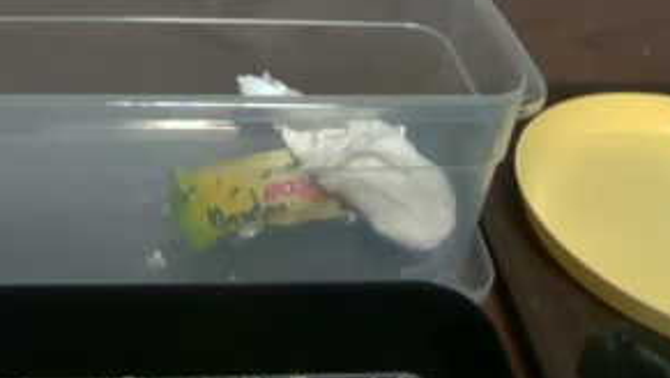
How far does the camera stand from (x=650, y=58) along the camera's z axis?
1.735 feet

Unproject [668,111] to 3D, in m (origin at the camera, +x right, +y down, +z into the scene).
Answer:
(0.187, -0.045, 0.440)

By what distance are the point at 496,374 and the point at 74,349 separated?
0.146 meters

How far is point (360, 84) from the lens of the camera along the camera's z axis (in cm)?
39.2

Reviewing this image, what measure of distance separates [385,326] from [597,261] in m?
0.125

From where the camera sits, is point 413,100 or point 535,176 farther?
point 535,176

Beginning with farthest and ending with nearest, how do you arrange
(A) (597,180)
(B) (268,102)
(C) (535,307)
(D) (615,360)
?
(A) (597,180) > (C) (535,307) > (B) (268,102) > (D) (615,360)

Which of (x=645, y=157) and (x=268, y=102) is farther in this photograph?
(x=645, y=157)

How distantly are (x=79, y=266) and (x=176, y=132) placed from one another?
0.079 meters

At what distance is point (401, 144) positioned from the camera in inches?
10.98

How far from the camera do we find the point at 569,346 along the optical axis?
12.50 inches

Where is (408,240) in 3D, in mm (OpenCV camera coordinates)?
(29, 20, 317)

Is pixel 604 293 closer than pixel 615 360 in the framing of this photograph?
No

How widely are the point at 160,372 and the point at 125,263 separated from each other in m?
0.047

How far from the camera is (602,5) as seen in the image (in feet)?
1.949

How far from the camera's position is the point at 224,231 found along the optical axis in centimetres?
29.6

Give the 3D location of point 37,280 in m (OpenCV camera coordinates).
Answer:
(-0.121, 0.037, 0.299)

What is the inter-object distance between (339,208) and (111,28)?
0.156 meters

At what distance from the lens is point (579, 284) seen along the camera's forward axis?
1.132ft

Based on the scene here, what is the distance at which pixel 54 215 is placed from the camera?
0.282 meters

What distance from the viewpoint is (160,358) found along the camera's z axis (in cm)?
27.5

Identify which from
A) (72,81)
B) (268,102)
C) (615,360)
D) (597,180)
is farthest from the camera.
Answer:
(597,180)
